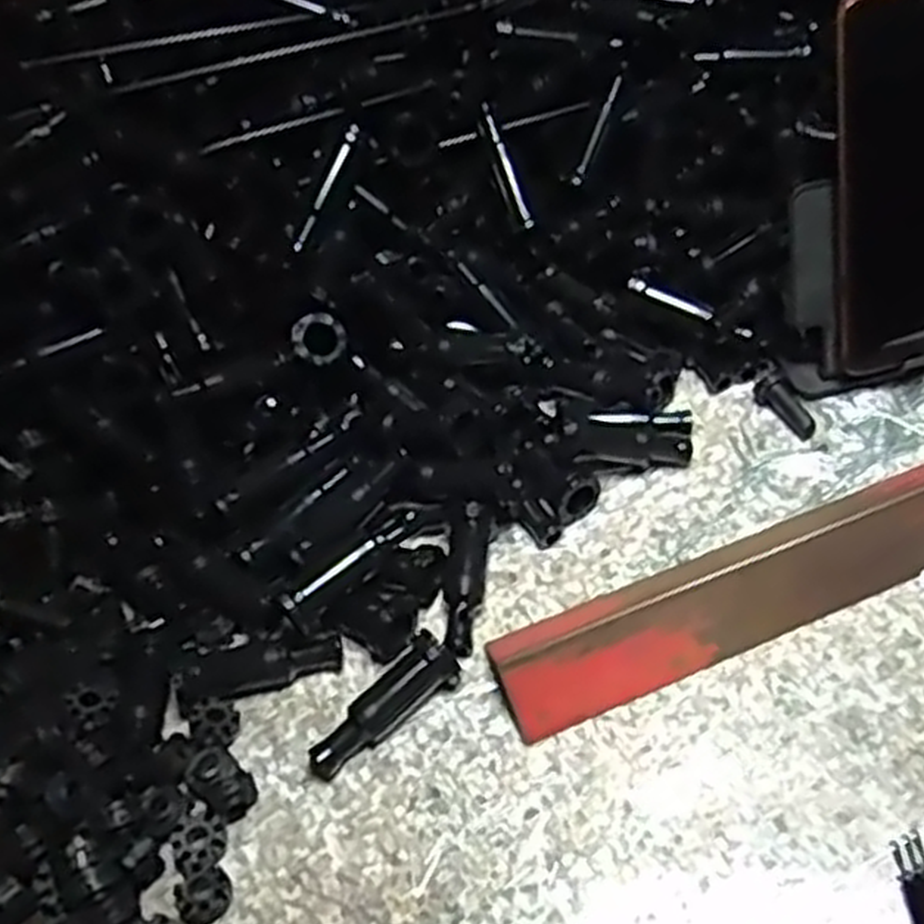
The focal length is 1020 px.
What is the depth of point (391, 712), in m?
0.398
